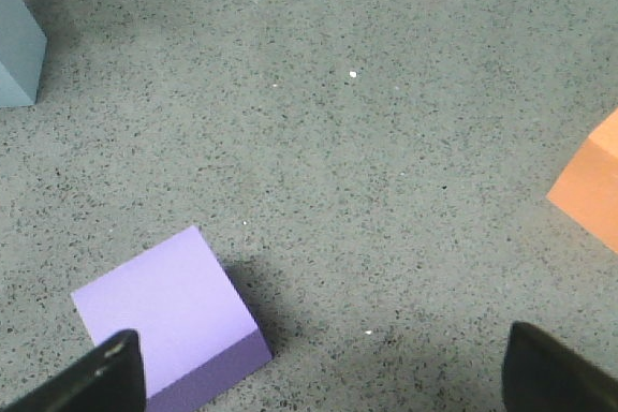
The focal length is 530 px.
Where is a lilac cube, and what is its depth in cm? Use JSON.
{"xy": [173, 293], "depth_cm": 23.2}
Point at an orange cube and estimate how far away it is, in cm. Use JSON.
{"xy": [612, 188], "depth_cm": 27.3}
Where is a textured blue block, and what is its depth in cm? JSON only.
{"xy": [13, 38], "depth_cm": 33.4}
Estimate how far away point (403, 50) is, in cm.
37.2
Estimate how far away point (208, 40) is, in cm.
37.8
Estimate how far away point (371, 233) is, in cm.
30.9
